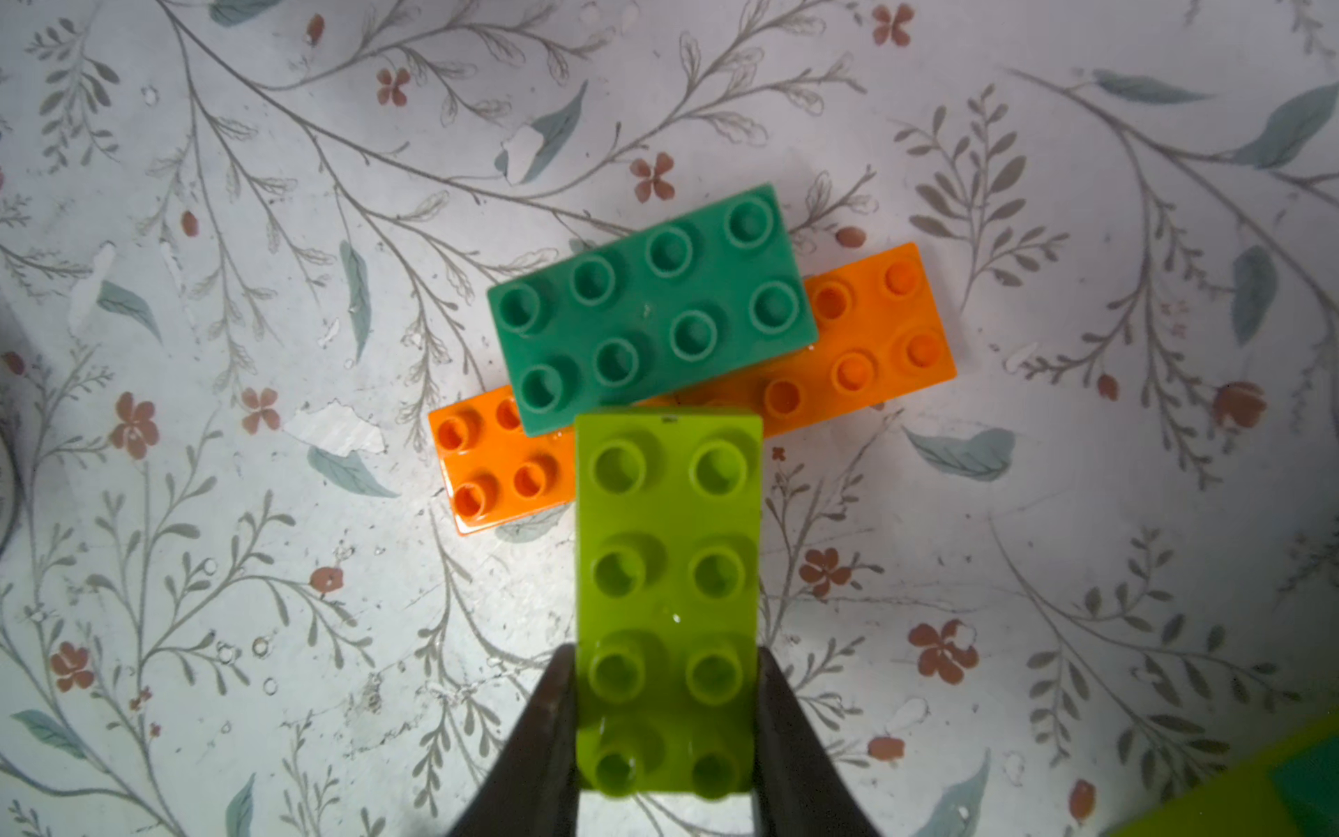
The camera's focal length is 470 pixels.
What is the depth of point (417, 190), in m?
0.145
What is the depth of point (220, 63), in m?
0.153
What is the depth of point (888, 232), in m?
0.129
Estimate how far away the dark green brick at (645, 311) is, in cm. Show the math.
Actual size ≈ 6.7 cm
Opposite edges: (504, 359), (796, 262)
Size in pixels = √((796 − 504)² + (359 − 262)²) = 308 px
Distance = focal length × actual size / size in pixels = 470 × 6.7 / 308 = 10.2 cm
